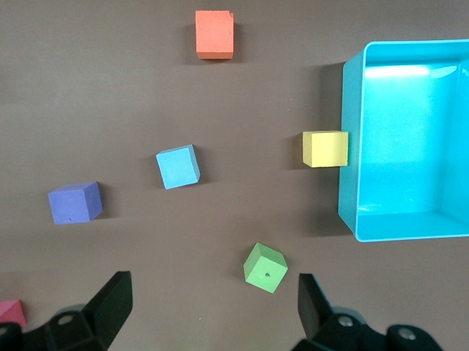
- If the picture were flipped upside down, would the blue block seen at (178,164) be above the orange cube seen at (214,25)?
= yes
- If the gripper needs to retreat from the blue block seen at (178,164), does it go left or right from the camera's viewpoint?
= right
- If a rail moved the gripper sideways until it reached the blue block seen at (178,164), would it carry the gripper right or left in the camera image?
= left
